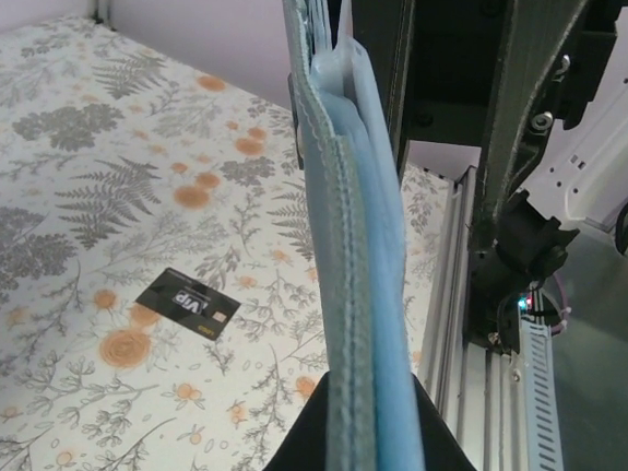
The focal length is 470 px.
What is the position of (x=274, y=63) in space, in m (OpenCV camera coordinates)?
(-0.068, -0.303, 0.841)

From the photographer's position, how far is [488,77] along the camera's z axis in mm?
161

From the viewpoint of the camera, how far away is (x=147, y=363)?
0.424 metres

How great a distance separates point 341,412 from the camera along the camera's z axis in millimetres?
68

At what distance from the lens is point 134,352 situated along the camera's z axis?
428 millimetres

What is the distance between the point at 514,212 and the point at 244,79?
1.856 ft

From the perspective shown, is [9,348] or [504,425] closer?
[9,348]

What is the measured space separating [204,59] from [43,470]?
717 millimetres

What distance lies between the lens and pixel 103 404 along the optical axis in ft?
1.279

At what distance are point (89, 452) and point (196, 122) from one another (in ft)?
1.530

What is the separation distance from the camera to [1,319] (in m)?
0.419

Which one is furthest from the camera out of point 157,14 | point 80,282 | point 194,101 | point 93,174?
point 157,14

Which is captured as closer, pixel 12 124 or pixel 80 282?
pixel 80 282

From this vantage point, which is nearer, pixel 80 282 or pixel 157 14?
pixel 80 282

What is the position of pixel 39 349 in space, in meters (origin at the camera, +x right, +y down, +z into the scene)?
(-0.223, 0.093, 0.410)

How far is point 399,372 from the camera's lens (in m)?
0.072

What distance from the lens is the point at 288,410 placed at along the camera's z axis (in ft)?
1.400

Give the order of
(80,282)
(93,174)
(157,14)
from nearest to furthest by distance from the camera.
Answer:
(80,282)
(93,174)
(157,14)

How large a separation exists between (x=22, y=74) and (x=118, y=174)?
230 millimetres

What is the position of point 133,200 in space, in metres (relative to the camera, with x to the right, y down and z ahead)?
(-0.202, -0.040, 0.558)

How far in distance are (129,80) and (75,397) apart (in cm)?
50.2

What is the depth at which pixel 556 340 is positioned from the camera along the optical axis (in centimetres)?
57.9

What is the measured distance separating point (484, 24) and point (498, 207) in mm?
72
